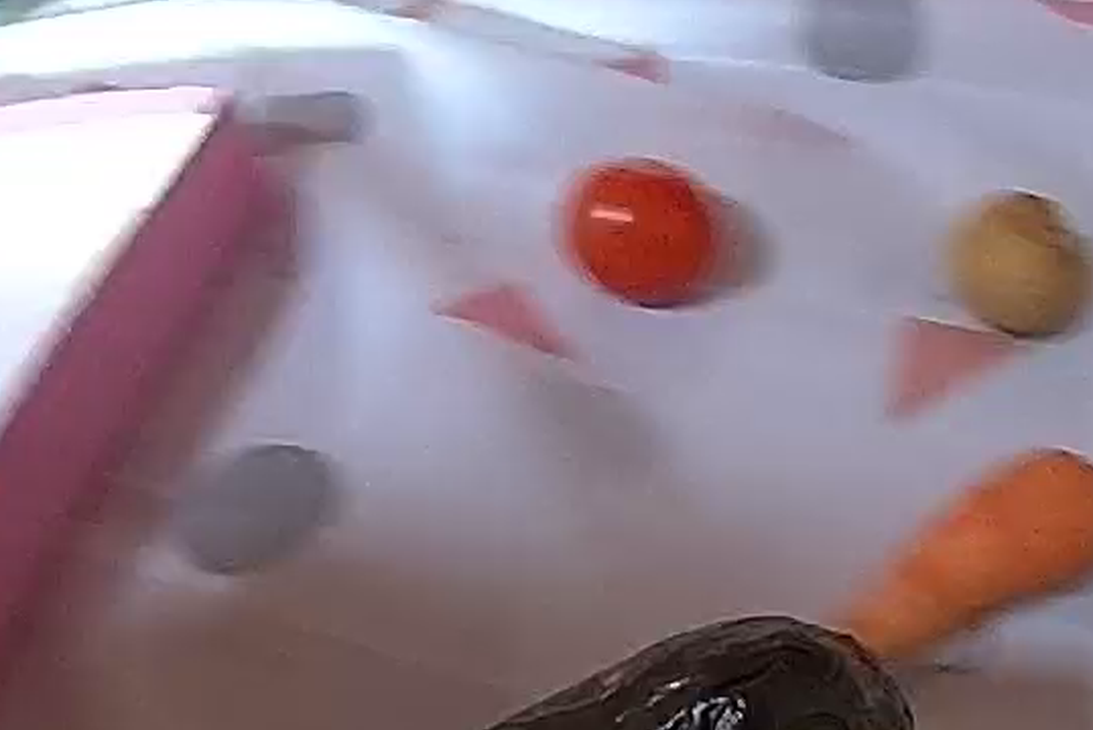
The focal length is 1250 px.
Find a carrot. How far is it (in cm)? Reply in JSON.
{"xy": [996, 558], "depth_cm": 18.2}
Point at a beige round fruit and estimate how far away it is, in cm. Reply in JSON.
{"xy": [1016, 263], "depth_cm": 22.2}
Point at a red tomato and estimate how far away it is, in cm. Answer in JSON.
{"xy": [640, 228], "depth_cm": 23.3}
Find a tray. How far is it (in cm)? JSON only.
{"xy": [21, 446], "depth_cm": 19.5}
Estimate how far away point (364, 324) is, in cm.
24.1
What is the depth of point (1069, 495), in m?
0.18
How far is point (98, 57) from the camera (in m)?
0.34
